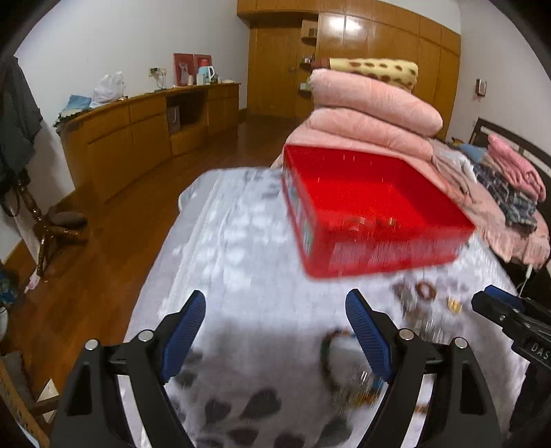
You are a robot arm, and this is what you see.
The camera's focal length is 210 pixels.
distance camera to the surface at x=219, y=256 (millimeters)	222
more remote of the surface at x=229, y=161 and the surface at x=211, y=379	surface at x=229, y=161
sensor-to-surface at x=405, y=283 distance (millimeters)	206
the surface at x=213, y=358 depth value (millimeters)	140
camera depth of the surface at x=183, y=156 (millimeters)	1686
